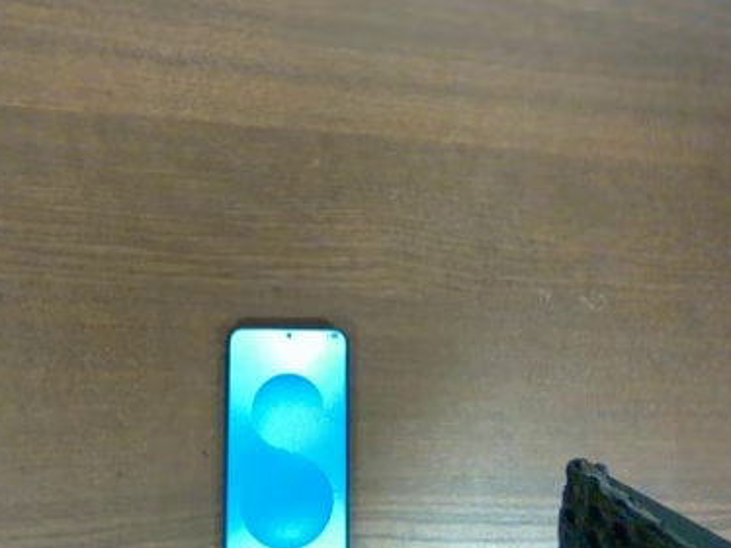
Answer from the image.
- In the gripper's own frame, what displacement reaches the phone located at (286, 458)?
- right: 8 mm, down: 192 mm, forward: 220 mm
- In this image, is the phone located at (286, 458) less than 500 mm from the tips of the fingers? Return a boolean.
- true
